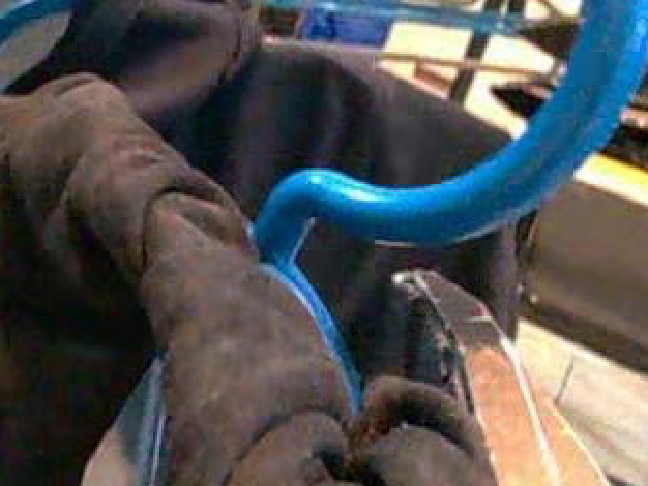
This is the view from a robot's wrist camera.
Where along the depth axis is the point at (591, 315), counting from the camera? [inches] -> 38.6 inches.
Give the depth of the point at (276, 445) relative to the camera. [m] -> 0.070 metres.
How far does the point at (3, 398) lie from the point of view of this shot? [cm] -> 13.6 centimetres.
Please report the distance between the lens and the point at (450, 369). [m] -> 0.088 metres.
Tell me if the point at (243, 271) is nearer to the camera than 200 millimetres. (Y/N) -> Y.
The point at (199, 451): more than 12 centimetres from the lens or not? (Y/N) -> N.
